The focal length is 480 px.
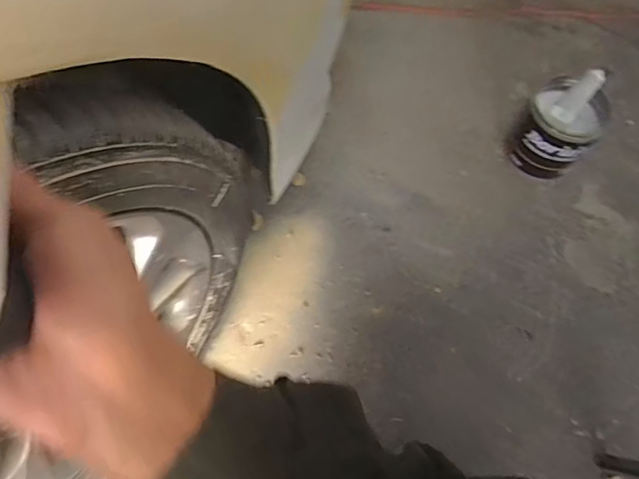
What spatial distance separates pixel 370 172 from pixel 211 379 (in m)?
0.804

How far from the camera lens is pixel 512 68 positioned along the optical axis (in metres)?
1.120

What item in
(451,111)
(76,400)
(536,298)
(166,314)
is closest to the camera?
(76,400)

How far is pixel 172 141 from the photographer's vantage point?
42.9cm

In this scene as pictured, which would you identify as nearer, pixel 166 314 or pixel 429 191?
pixel 166 314

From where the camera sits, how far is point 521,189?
988 mm

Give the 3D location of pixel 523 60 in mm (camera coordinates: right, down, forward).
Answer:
(470, -412, 1087)

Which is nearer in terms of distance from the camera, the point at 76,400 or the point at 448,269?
the point at 76,400

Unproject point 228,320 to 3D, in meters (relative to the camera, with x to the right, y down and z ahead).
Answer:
(-0.158, 0.141, 0.836)

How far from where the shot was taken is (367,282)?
2.928 feet

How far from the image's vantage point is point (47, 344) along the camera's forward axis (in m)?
0.180

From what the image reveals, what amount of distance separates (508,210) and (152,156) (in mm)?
765

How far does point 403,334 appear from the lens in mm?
853

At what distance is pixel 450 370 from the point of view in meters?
0.828

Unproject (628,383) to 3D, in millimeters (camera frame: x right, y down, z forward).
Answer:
(539, 251, 821)

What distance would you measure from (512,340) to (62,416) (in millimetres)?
817

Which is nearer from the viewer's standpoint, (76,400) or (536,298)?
(76,400)

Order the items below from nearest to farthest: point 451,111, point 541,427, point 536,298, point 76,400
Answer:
1. point 76,400
2. point 541,427
3. point 536,298
4. point 451,111

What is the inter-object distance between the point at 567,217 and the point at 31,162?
37.38 inches

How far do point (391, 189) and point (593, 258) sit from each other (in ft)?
1.350

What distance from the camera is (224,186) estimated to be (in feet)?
1.750

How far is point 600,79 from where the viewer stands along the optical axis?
0.871 m

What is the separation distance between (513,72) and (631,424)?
0.788 m
